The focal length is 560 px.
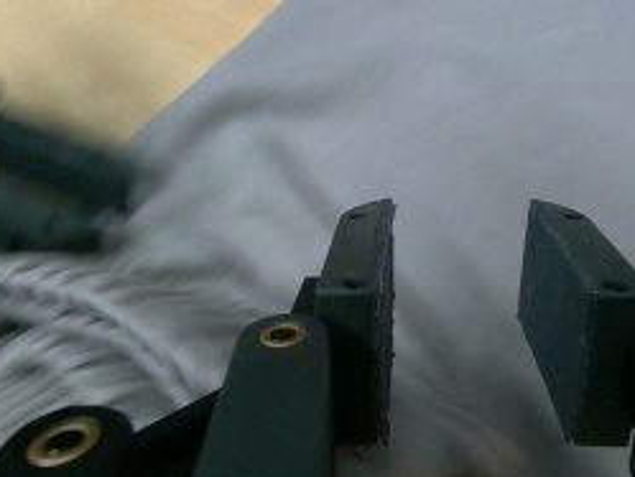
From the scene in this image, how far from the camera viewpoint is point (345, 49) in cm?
21.6

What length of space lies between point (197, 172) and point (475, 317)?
11.3 cm

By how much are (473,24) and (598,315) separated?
163 millimetres

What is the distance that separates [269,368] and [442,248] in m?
0.102

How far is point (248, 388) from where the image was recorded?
0.209 ft

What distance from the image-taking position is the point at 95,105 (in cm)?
24.5

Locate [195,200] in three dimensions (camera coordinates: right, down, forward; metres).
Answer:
(-0.041, -0.013, 0.199)

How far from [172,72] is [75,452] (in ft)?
0.674

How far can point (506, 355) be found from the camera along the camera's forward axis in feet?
0.439

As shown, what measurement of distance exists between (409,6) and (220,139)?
9.2 cm

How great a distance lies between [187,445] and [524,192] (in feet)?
0.406

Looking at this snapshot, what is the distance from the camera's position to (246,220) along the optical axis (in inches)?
7.36

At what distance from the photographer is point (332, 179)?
7.26 inches

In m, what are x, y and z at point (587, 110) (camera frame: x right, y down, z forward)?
(0.086, -0.041, 0.166)

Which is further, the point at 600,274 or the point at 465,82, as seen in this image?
the point at 465,82

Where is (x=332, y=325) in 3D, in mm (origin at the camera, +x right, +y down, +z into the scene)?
(2, 12, 75)

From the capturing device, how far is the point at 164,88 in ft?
0.779

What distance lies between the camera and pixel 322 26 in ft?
0.745

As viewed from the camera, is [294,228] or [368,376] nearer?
[368,376]

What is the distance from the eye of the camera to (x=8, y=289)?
16.3 centimetres

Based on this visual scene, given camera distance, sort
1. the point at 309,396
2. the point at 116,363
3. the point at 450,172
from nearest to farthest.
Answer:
the point at 309,396 < the point at 116,363 < the point at 450,172

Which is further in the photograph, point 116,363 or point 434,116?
point 434,116

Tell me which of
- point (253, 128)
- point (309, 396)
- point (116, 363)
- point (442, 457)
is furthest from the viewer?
point (253, 128)
